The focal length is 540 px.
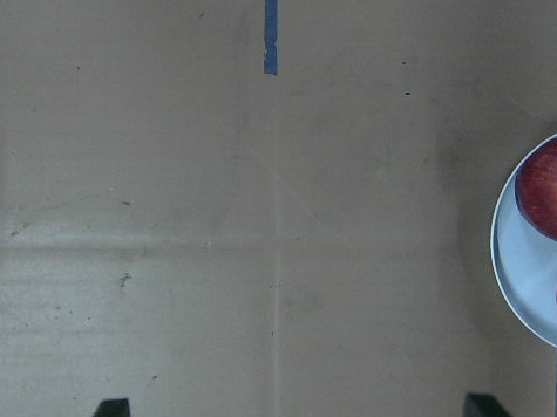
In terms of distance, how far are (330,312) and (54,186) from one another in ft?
0.78

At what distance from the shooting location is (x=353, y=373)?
43.4 centimetres

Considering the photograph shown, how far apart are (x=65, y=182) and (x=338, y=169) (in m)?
0.21

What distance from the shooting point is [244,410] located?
1.413 ft

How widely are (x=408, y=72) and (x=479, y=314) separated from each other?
0.20 meters

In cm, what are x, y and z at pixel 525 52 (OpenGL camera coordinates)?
(19.4, 12.3, -43.3)

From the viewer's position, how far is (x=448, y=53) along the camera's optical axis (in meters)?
0.43

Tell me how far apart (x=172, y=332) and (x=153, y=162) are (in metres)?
0.14

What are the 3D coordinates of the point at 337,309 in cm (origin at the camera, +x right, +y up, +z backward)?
(4.6, -8.0, -43.2)

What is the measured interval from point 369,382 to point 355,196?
0.489 ft

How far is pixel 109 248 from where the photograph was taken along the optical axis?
1.385 ft

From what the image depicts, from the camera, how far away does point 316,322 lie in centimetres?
43.1

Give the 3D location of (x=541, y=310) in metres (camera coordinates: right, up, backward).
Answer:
(0.204, -0.080, -0.429)

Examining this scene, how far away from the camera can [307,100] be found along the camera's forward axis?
1.398 feet

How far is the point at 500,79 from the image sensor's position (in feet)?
1.42

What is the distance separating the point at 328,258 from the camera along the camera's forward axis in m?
0.43

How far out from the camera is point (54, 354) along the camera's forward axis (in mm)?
423

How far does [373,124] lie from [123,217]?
0.687 ft
